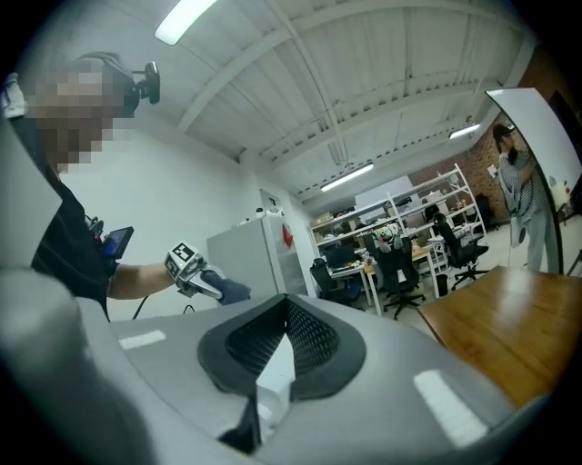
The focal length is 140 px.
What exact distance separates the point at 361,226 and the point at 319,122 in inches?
86.08

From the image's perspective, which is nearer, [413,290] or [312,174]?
[413,290]

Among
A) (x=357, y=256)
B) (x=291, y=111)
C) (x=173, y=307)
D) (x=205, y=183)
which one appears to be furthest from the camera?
(x=357, y=256)

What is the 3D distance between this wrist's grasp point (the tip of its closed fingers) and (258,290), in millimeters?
717

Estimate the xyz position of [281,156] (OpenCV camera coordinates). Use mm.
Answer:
(-152, -1183, 2094)

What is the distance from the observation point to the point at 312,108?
1375 millimetres

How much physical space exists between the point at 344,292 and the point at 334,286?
439 millimetres

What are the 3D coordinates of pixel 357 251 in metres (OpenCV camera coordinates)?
(1.313, 0.434, 2.527)

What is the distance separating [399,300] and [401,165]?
301.4 centimetres

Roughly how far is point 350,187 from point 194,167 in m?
3.25

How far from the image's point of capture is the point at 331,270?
258.8cm

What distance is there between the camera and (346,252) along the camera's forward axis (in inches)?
99.60

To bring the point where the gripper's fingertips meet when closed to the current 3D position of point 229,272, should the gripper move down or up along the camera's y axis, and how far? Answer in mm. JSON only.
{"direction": "down", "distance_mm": 228}

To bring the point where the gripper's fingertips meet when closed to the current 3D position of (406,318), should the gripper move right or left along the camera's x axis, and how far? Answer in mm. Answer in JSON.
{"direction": "right", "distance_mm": 1435}

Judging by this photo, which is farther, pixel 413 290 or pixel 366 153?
pixel 366 153

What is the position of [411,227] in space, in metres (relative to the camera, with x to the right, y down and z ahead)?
(2.493, -0.031, 2.314)

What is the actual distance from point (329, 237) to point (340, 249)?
50.4 centimetres

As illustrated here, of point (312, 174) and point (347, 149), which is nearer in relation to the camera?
point (347, 149)

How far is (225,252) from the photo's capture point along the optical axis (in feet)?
2.80

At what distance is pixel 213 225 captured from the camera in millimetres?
1145

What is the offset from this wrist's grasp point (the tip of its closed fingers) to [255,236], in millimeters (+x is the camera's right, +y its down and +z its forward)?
(-204, -8, 694)

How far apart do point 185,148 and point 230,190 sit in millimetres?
661

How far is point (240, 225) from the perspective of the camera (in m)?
0.85

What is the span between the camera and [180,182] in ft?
3.14

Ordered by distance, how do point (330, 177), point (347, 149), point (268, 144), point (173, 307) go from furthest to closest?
point (330, 177), point (347, 149), point (268, 144), point (173, 307)

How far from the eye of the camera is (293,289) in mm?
771

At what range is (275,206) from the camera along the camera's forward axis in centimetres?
180.7
